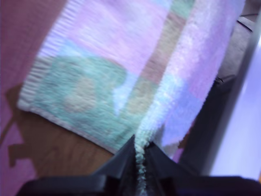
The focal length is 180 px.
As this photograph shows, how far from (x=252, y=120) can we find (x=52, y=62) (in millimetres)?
218

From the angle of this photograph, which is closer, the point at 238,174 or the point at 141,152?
the point at 141,152

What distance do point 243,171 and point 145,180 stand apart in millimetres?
137

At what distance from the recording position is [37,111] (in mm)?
179

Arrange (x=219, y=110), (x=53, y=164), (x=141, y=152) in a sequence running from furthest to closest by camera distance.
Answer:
1. (x=219, y=110)
2. (x=53, y=164)
3. (x=141, y=152)

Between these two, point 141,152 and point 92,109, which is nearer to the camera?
point 141,152

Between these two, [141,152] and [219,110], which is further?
[219,110]

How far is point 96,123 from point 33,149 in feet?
0.209

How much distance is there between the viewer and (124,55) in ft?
0.634

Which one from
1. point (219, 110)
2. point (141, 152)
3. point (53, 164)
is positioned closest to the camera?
point (141, 152)

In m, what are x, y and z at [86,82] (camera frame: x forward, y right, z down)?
(0.185, -0.047, -0.018)

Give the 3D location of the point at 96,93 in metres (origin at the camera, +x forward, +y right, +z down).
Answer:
(0.184, -0.037, -0.007)

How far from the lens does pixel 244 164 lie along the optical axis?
19.3 centimetres

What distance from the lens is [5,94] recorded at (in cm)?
17.9

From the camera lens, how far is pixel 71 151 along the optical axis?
0.588 feet

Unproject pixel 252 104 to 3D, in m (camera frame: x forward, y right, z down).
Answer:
(0.202, 0.130, 0.004)

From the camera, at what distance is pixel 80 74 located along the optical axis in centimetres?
18.6

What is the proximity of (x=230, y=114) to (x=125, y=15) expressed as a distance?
15.4 cm

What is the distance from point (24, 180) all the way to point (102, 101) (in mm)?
103

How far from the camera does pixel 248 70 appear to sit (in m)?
0.207

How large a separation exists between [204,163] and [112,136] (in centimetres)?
10.2

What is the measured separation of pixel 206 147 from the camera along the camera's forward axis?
0.654 feet

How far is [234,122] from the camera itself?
0.198m
